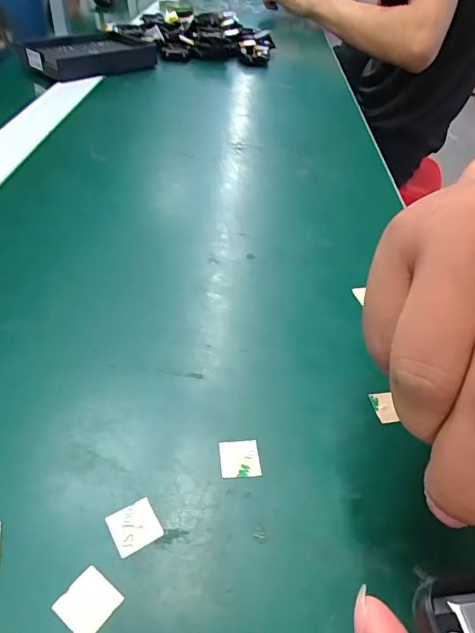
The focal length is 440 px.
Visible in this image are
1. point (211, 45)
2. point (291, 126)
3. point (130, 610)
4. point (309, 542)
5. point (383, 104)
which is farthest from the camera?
point (383, 104)

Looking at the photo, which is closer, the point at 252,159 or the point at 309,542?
the point at 309,542

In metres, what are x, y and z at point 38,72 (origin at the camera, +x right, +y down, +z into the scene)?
(-0.224, -0.276, 0.499)

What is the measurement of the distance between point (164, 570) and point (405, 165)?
1.085m

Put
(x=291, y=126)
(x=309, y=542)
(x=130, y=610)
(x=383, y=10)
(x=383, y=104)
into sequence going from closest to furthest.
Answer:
(x=130, y=610)
(x=309, y=542)
(x=291, y=126)
(x=383, y=10)
(x=383, y=104)

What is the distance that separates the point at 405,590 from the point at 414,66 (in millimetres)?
848

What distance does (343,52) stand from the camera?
38.85 inches

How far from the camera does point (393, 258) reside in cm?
13.1

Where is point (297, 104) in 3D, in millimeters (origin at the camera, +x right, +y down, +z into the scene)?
(69, -244, 511)

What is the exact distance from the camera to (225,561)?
14.9 centimetres

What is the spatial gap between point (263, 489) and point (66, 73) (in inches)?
19.37

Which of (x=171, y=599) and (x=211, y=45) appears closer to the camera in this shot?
(x=171, y=599)

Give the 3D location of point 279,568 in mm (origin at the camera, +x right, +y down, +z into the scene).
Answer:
(14, 85, 149)

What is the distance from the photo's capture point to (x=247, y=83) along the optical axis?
555mm

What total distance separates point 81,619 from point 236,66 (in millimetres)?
647

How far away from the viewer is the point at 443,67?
31.78 inches

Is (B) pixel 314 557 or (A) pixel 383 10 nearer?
(B) pixel 314 557

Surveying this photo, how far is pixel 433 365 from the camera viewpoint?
109 mm

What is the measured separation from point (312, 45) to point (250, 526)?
0.910 metres

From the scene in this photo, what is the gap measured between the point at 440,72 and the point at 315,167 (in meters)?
0.614

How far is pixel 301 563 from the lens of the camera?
15.1 cm

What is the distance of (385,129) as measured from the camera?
3.008 feet

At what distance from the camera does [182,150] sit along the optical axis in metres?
0.389
